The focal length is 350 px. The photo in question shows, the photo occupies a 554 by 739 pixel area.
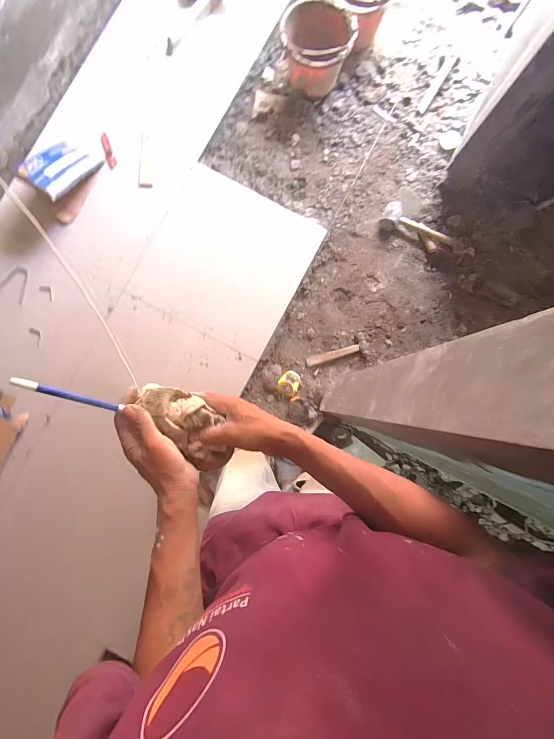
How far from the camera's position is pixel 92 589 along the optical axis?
1.651m

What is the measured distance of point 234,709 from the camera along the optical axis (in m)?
0.185

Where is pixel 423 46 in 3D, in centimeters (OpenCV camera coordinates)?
(70.0, -153.6, 169.9)

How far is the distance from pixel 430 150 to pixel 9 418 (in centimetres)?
211.2

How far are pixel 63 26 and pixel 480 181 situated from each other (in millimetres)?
1843

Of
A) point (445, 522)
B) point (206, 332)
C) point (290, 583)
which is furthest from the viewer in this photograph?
point (206, 332)

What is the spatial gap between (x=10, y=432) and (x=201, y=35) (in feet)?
6.256

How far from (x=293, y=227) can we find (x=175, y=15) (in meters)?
1.152

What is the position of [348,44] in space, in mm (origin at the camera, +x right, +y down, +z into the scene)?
(276, -1259, 1380)

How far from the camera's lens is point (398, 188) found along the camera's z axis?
154.0 centimetres

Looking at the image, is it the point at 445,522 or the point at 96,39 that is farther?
the point at 96,39

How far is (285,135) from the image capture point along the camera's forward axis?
1574 millimetres

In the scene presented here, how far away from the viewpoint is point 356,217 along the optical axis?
1490 millimetres

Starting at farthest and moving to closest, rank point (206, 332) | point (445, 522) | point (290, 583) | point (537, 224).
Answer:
point (537, 224)
point (206, 332)
point (445, 522)
point (290, 583)

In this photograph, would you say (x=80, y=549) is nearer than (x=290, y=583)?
No

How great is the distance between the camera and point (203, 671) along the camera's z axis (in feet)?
0.718

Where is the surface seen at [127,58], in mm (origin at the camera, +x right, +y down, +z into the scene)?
(-673, -1397, 1596)

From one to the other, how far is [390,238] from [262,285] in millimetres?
589

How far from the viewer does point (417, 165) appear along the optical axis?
155.9cm

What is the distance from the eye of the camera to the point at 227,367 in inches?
54.72

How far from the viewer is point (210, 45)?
5.236 ft

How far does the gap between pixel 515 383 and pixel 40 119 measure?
6.547ft

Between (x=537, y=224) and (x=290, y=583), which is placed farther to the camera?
(x=537, y=224)
